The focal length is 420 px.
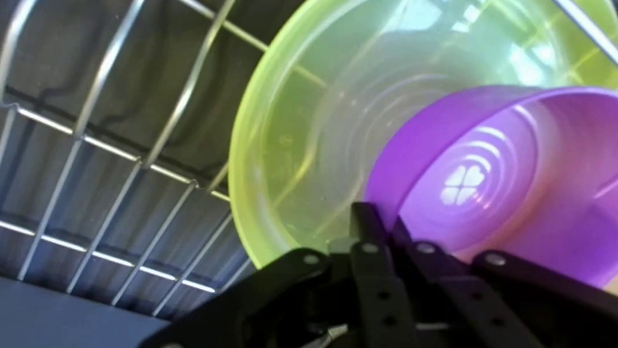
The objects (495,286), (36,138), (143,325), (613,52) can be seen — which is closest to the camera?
(495,286)

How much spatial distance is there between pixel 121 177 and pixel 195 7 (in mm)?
107

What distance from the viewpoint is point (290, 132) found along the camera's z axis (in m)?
0.193

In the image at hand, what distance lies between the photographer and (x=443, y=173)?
206mm

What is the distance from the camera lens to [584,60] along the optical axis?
19.3cm

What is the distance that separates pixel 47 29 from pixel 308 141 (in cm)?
12.7

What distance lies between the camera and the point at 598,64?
7.57 inches

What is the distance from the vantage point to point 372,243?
13.0 centimetres

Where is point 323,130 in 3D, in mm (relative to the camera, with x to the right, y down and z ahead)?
(7, -21, 202)

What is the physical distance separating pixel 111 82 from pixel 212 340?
0.520 ft

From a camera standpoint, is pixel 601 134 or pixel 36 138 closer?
pixel 601 134

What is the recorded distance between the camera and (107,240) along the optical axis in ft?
0.841

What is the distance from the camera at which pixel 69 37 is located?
18.9 cm

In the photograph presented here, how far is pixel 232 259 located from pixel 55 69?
0.493 feet

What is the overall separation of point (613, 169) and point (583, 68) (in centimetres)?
4.8

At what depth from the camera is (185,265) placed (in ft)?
0.901

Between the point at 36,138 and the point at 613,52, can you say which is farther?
the point at 36,138

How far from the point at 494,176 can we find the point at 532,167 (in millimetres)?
19

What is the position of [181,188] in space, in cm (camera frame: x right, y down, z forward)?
(-7.4, 0.8, 24.3)

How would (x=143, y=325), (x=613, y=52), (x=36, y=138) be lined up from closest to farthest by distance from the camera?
1. (x=613, y=52)
2. (x=36, y=138)
3. (x=143, y=325)

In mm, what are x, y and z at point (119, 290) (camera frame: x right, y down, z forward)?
(-128, 78, 278)

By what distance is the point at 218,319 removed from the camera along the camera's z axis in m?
0.093
